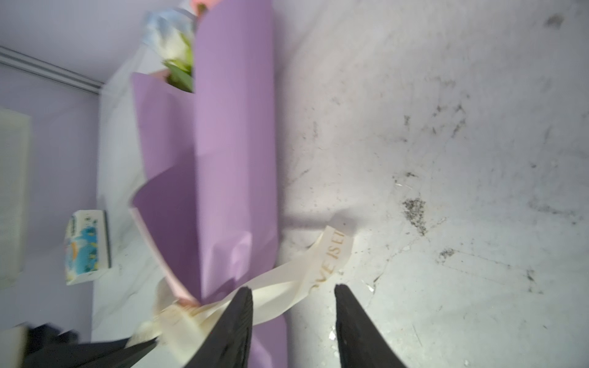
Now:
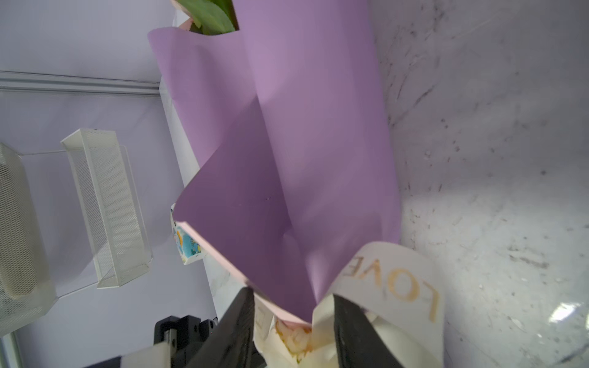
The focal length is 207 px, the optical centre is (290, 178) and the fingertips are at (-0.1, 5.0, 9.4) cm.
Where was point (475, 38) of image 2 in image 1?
[327, 152]
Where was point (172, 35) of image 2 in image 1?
[152, 81]
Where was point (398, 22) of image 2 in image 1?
[298, 129]
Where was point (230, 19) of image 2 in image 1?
[192, 85]
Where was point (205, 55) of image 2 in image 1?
[174, 102]
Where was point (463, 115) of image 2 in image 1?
[319, 188]
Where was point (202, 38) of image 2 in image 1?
[175, 90]
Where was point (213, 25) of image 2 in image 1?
[187, 86]
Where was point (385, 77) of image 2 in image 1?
[288, 156]
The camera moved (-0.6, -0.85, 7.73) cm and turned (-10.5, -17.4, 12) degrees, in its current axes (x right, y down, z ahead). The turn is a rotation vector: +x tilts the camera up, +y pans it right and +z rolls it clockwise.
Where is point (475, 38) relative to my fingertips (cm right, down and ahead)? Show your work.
In image 1: (327, 152)
Lens distortion: small
Without the rotation = (327, 152) rotated by (10.5, 17.4, -12) degrees = (389, 91)
Disparity in x = 389 − 475 = -86 px
Pixels from centre = 389 − 290 = 99 px
Depth = (focal length × move right − pixels from centre × move ahead) ÷ disparity = (207 × (-0.6) − 99 × 7.73) ÷ (-86) = (-124.2 − 765.27) ÷ (-86) = -889.47 ÷ (-86) = 10.3 cm
Right of the camera ≈ 9.3 cm
Down from the camera ≈ -6.5 cm
Offset = (right, down, depth) − fingertips = (9.3, -6.5, 10.3) − (-0.1, 5.0, 9.4) = (9.4, -11.5, 0.9) cm
Would closing now pinch that exact spot? no
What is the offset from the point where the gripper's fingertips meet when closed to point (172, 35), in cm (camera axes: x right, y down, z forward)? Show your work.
In image 1: (152, 81)
Lens distortion: small
Without the rotation = (152, 81) rotated by (10.5, 17.4, -12) degrees = (203, 74)
Disparity in y = 74 − 35 = 39 px
Pixels from centre = 74 − 178 = -104 px
Depth = (focal length × move down − pixels from centre × move ahead) ÷ disparity = (207 × (-0.85) − (-104) × 7.73) ÷ 39 = (-175.95 − (-803.92)) ÷ 39 = 627.97 ÷ 39 = 16.1 cm
Right of the camera ≈ -9.2 cm
Down from the camera ≈ -10.5 cm
Offset = (right, down, depth) − fingertips = (-9.2, -10.5, 16.1) − (-0.1, 5.0, 9.4) = (-9.1, -15.5, 6.7) cm
Would closing now pinch that exact spot? no
